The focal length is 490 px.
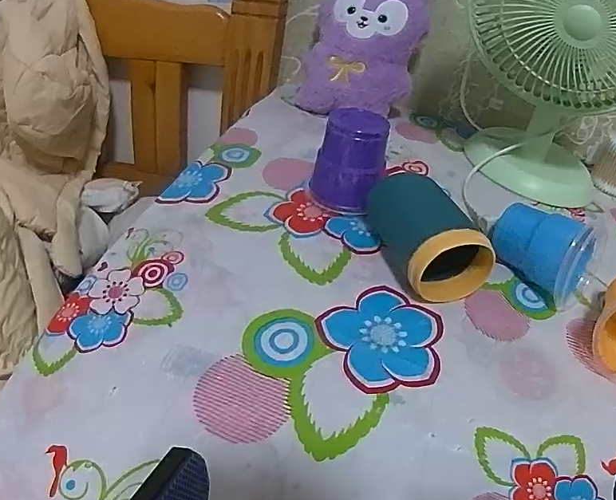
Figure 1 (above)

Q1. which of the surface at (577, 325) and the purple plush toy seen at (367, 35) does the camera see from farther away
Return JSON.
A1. {"result": "purple plush toy seen at (367, 35)"}

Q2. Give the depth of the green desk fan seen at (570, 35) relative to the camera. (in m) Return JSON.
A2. {"result_m": 0.370}

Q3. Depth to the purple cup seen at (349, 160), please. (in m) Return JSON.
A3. {"result_m": 0.406}

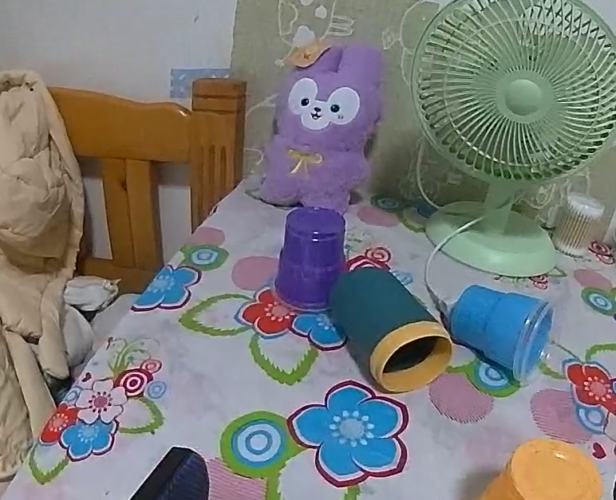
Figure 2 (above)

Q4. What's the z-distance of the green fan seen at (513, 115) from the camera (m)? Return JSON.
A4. {"result_m": 0.422}

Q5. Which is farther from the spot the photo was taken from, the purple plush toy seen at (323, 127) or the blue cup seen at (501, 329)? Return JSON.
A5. {"result": "purple plush toy"}

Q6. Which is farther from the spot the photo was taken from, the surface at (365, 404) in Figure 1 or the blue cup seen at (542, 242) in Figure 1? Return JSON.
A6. {"result": "blue cup seen at (542, 242) in Figure 1"}

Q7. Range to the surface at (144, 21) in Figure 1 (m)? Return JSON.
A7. {"result_m": 0.647}

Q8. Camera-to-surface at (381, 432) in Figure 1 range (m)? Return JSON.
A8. {"result_m": 0.263}

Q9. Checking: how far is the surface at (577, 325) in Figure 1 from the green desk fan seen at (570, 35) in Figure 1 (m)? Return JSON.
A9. {"result_m": 0.264}

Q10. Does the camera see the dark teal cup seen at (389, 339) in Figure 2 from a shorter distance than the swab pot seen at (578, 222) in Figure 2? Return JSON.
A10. {"result": true}

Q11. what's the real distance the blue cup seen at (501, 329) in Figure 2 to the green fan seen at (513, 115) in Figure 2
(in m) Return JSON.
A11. {"result_m": 0.205}

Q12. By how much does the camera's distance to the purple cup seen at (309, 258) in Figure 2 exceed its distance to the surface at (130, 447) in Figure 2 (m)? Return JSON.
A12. {"result_m": 0.125}

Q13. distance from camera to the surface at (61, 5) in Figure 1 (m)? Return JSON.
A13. {"result_m": 0.595}

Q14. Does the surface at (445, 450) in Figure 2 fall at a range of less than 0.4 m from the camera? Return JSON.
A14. {"result": true}

